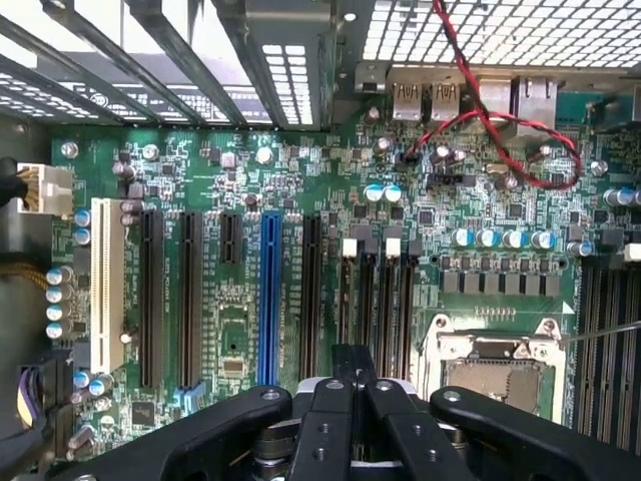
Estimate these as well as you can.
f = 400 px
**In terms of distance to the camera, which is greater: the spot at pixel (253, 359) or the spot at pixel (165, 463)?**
The spot at pixel (253, 359)

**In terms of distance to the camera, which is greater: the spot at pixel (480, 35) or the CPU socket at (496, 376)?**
The CPU socket at (496, 376)

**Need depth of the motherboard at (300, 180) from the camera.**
Around 20.1 centimeters

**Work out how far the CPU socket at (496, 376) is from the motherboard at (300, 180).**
Around 14.3 centimeters

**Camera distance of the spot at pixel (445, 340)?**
Around 20.1 centimeters

